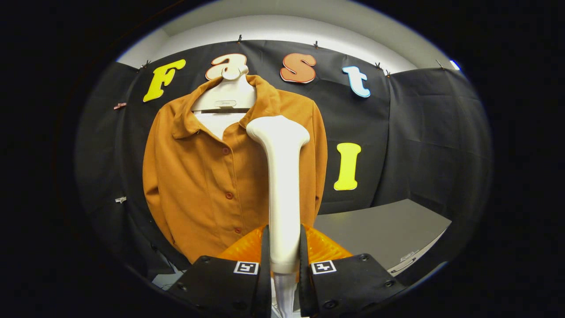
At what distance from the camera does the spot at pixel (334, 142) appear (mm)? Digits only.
735

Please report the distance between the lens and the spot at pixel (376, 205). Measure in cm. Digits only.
87.6

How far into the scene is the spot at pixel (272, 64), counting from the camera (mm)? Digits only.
595

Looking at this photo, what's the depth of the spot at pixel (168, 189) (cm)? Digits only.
22.9

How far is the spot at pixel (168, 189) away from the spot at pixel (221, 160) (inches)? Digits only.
5.9

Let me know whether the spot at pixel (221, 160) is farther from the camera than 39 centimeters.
nope

